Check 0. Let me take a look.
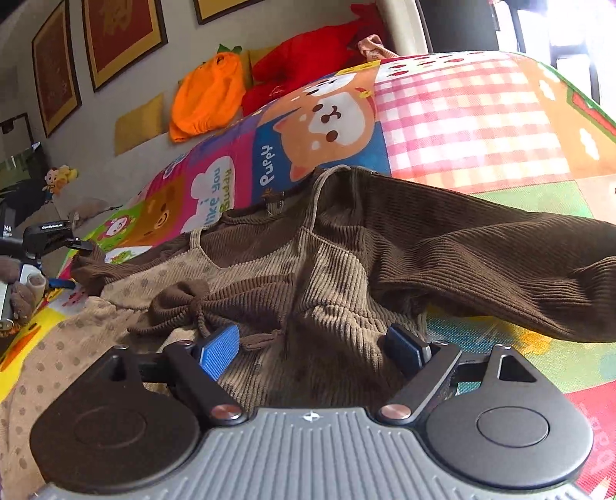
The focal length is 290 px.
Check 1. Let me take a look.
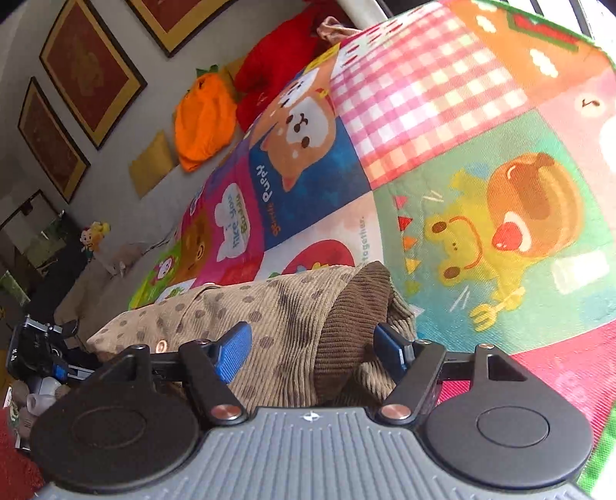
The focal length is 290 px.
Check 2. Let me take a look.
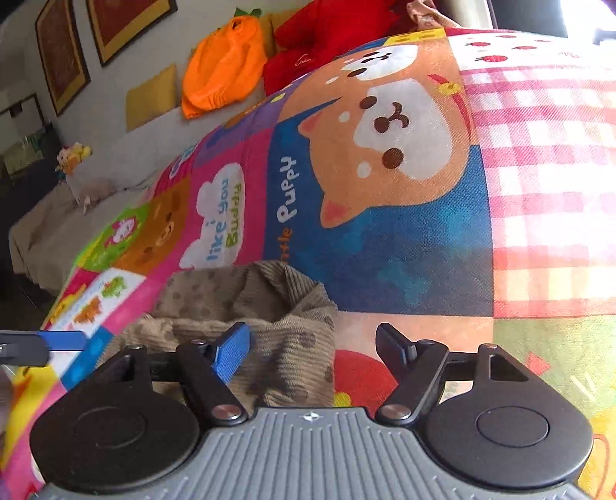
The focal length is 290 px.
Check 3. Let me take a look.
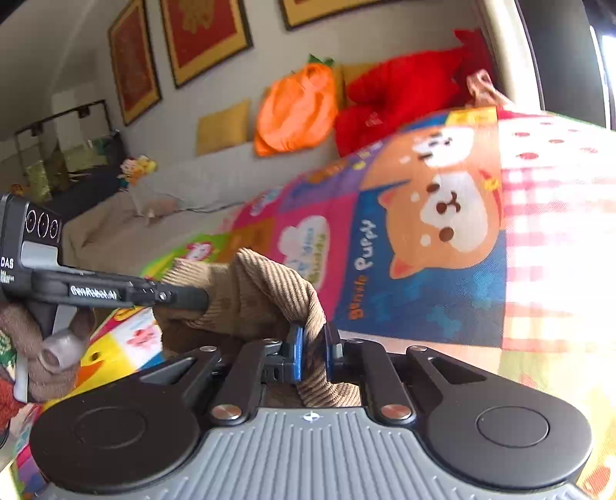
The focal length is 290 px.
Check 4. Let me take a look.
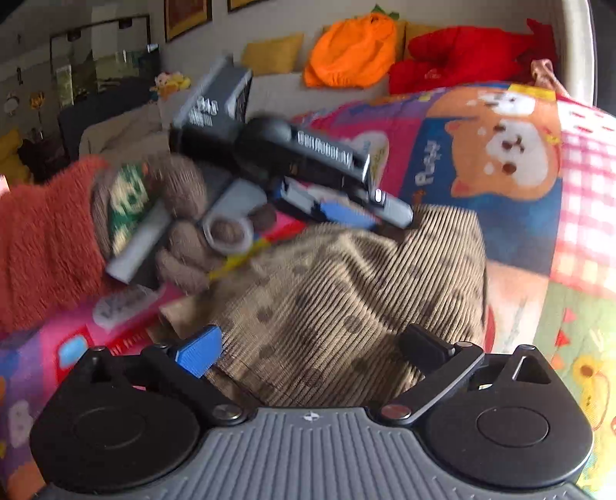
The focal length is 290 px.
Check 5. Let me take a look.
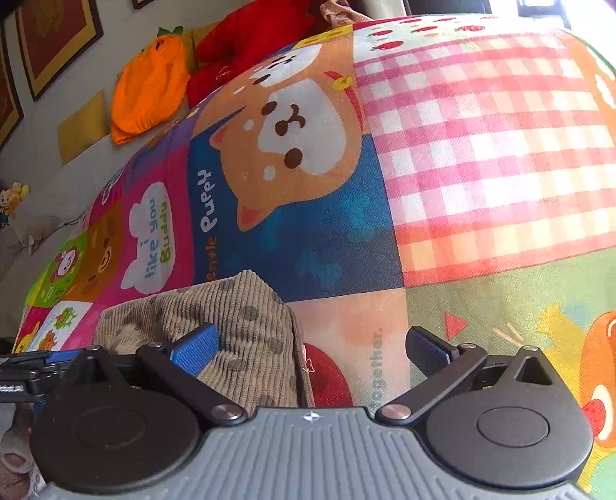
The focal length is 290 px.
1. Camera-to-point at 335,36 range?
about 32.8 centimeters
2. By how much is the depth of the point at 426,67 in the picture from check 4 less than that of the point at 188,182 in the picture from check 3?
78.8 centimeters
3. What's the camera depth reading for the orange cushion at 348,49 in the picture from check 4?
about 86.9 centimeters
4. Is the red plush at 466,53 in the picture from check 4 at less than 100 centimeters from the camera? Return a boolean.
true
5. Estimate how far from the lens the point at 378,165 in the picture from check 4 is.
about 38.8 centimeters
